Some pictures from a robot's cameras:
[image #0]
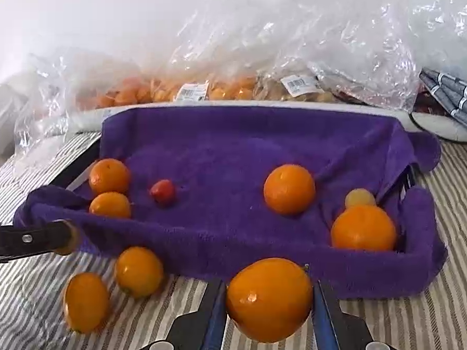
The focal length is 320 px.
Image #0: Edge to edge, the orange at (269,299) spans 1.2 inches.
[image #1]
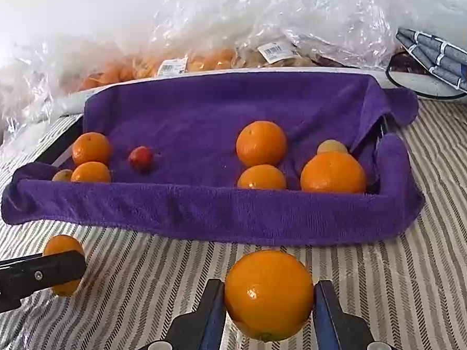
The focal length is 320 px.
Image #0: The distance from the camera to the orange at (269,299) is 4.1 inches.
